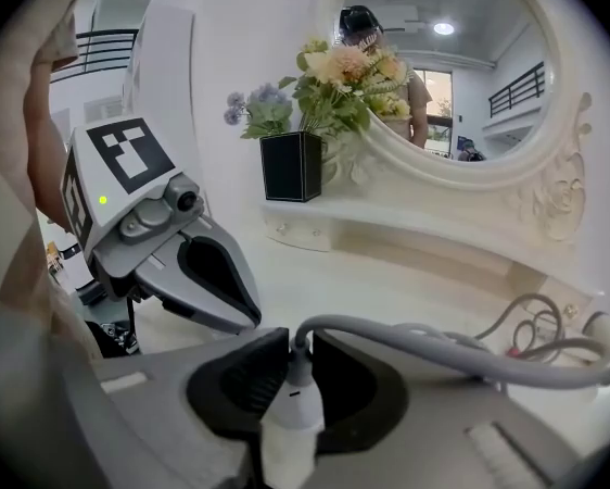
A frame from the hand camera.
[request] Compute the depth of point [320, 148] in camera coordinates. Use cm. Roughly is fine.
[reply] In camera coordinates, point [320, 148] has a depth of 30 cm.
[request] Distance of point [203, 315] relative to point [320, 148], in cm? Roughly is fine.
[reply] Going straight from point [320, 148] to point [203, 315] covers 33 cm.
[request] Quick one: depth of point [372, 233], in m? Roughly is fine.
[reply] The distance between the lens and point [372, 233] is 0.36 m.
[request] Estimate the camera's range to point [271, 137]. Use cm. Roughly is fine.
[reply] Looking through the camera, point [271, 137] is about 26 cm away.
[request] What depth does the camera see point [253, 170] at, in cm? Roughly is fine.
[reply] The z-distance from the camera to point [253, 170] is 52 cm.
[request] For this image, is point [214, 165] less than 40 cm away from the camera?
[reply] No
